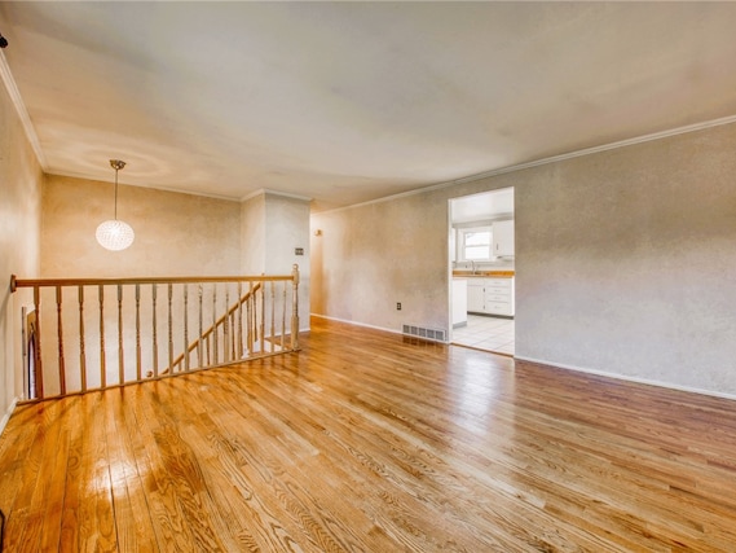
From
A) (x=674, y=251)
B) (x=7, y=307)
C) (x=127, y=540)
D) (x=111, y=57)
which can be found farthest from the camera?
(x=674, y=251)

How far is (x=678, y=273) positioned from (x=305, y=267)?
4721mm

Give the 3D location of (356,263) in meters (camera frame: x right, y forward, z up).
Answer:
(-0.22, 6.19, 0.26)

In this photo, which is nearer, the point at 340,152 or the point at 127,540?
the point at 127,540

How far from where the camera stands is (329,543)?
1.26m

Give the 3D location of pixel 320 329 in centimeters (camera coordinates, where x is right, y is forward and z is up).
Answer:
(-85, 563, -95)

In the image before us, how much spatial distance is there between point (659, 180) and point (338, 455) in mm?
3632

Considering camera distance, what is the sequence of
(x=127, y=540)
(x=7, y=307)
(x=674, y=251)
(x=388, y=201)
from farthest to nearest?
(x=388, y=201)
(x=674, y=251)
(x=7, y=307)
(x=127, y=540)

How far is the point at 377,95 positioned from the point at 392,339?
11.4ft

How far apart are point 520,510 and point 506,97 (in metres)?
2.54

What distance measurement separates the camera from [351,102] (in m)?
2.36

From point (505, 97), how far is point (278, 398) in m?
2.94

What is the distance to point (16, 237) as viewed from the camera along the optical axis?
8.59 ft

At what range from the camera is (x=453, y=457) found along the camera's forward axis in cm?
184

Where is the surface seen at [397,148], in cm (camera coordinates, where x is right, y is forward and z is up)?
(31, 324, 133)

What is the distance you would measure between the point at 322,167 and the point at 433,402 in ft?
9.65

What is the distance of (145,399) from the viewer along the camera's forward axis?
260cm

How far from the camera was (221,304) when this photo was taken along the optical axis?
5455 millimetres

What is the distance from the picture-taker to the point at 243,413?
237 centimetres

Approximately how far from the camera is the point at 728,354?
2.60 m

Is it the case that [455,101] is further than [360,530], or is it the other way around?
[455,101]

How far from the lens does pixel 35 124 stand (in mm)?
2803

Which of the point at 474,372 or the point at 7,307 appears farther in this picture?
the point at 474,372
